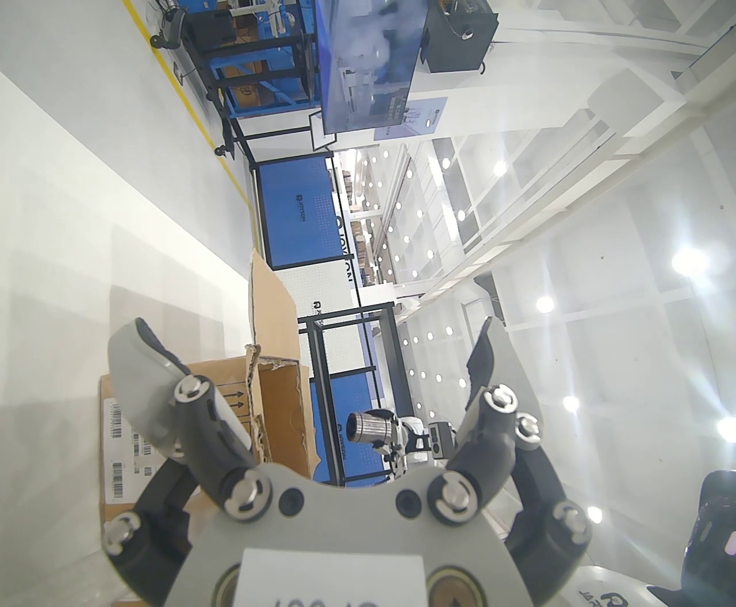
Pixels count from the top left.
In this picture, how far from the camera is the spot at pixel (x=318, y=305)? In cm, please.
344.3 cm
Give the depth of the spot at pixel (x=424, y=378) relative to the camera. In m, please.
6.300 m
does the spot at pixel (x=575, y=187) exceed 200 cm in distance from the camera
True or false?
true
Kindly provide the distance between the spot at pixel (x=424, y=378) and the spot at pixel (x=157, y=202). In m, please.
5.961 m
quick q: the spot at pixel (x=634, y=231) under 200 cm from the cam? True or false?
false
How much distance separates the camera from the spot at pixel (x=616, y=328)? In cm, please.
422.1 cm
